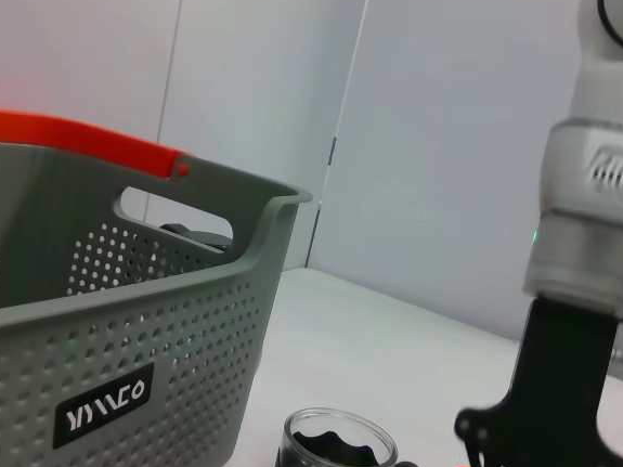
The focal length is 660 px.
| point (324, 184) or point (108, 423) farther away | point (324, 184) |
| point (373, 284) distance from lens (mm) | 1000 |
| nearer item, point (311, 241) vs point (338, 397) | point (338, 397) |
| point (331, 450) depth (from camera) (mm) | 444 |
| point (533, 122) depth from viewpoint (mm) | 893 |
